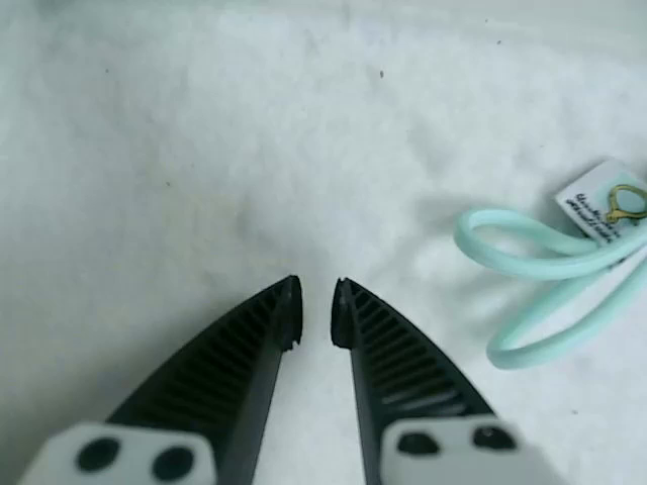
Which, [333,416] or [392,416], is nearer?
[392,416]

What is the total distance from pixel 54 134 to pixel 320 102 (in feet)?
0.308

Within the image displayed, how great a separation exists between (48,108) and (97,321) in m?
0.076

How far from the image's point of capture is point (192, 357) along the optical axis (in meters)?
0.101

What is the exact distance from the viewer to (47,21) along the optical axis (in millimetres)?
161

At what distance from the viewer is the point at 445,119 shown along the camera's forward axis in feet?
0.569

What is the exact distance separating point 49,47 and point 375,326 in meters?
0.150

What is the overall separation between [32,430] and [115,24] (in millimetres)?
142

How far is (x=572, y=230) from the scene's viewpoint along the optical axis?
17.5 cm

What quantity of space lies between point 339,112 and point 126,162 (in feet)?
0.255

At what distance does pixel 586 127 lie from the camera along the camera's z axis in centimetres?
17.7

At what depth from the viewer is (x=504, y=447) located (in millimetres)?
78

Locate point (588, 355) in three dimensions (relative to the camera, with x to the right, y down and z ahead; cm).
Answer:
(9.7, 4.3, 17.4)

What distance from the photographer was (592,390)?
0.570 feet

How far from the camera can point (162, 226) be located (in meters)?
0.160

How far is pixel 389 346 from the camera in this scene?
108 mm

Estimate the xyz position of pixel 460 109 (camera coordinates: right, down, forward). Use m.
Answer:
(0.049, -0.051, 0.174)

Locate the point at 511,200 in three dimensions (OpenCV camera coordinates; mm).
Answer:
(68, -16, 175)

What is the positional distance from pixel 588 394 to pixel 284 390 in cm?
11.5

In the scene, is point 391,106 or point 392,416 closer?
point 392,416
